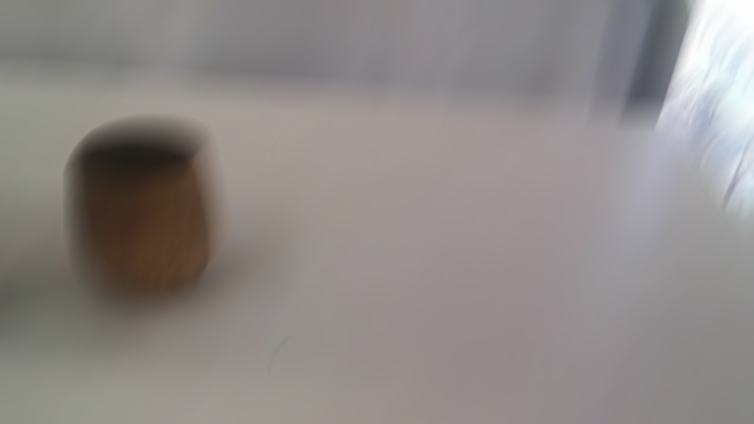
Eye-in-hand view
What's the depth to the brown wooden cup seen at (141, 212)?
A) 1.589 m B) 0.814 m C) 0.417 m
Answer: C
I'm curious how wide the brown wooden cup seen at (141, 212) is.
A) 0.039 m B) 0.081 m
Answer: B
